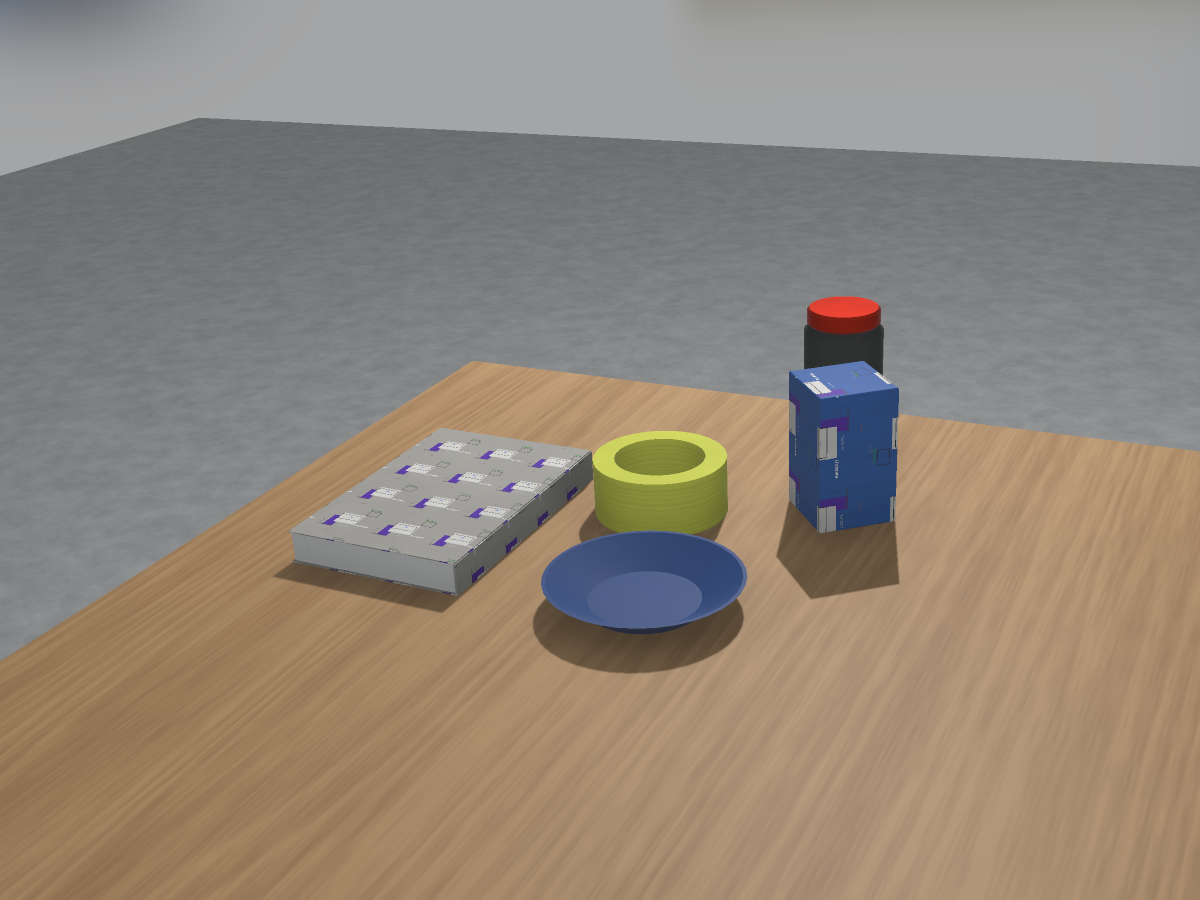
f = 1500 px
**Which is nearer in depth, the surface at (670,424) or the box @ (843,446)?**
box @ (843,446)

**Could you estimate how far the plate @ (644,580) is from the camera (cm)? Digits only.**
114

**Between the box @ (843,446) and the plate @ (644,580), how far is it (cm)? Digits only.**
19

